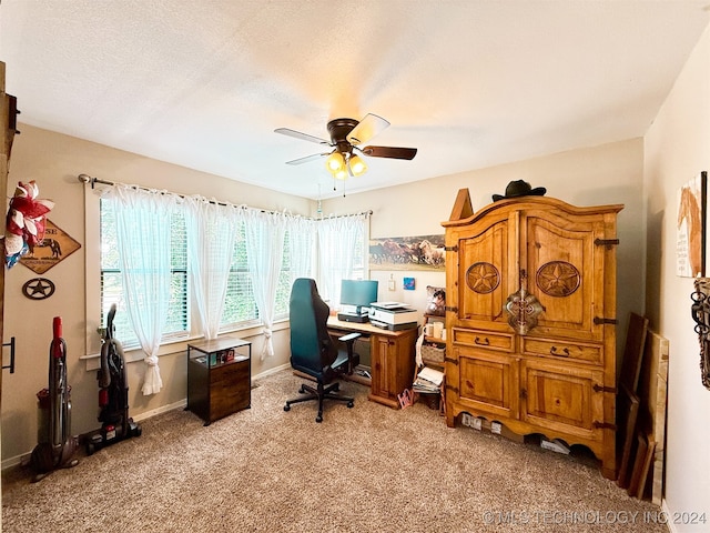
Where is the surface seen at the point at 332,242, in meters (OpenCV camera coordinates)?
(-0.33, -0.34, 4.36)

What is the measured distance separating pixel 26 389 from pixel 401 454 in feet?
9.22

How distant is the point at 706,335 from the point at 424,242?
250cm

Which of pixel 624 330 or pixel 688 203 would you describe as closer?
pixel 688 203

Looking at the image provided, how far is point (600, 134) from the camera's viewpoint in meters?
2.44

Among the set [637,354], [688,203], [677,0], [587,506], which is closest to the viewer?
[677,0]

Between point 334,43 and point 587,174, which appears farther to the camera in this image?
point 587,174

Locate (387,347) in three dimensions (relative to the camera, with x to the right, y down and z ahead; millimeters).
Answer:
(335, 823, 3107)

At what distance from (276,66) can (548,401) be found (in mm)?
2857

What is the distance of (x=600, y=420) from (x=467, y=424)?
0.98 metres

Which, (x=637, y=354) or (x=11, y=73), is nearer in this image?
(x=11, y=73)

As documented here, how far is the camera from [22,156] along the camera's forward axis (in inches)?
87.0

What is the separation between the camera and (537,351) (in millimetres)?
2297

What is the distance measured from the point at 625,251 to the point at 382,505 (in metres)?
2.71

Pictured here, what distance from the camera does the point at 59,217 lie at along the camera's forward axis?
2.37 meters

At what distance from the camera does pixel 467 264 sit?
258cm

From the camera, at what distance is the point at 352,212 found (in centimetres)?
425

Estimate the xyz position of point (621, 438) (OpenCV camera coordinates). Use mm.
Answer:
(1956, 1256, 2227)

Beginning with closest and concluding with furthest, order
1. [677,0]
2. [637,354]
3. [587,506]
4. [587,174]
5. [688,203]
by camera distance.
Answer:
[677,0]
[688,203]
[587,506]
[637,354]
[587,174]

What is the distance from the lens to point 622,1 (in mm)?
1251

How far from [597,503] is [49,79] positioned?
161 inches

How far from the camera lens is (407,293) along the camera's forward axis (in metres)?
3.73

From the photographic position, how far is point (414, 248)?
145 inches
